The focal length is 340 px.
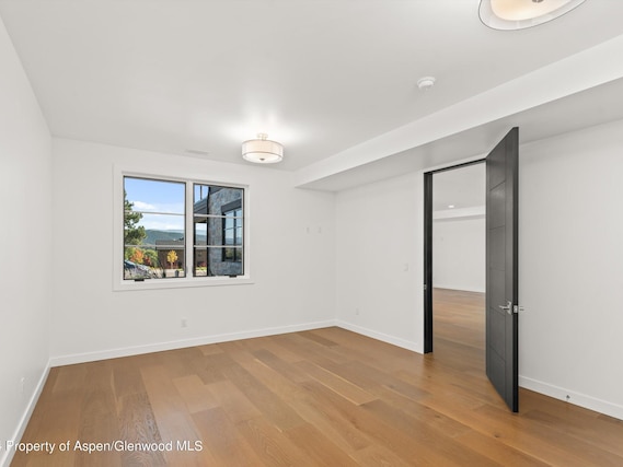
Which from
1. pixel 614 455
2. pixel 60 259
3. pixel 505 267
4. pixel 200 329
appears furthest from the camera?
pixel 200 329

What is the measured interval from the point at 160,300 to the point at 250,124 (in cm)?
270

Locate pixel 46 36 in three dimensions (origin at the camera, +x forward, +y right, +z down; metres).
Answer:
(2.15, -1.66, -1.24)

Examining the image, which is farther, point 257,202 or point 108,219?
point 257,202

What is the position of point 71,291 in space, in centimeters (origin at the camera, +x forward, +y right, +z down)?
(408, -287, 69)

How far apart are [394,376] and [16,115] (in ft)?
13.1

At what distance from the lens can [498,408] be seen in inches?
115

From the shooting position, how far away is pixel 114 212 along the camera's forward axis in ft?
14.4

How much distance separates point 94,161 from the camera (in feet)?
14.0

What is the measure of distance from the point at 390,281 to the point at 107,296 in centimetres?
382

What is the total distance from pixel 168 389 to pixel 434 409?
8.18 feet

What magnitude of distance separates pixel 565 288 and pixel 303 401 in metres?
2.61

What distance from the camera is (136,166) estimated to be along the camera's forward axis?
452cm

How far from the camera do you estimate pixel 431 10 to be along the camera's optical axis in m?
1.90

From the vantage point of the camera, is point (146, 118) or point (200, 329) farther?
point (200, 329)

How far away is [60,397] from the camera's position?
3170 mm

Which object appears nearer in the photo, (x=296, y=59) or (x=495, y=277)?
(x=296, y=59)

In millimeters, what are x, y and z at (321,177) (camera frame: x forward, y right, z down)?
(5078, 146, -832)

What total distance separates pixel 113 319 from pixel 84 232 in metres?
1.15

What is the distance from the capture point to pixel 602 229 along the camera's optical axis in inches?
114

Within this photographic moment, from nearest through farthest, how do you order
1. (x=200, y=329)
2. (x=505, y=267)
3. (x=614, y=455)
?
(x=614, y=455) → (x=505, y=267) → (x=200, y=329)

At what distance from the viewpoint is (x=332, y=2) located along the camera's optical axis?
1.84 m

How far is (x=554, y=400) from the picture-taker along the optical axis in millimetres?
3083
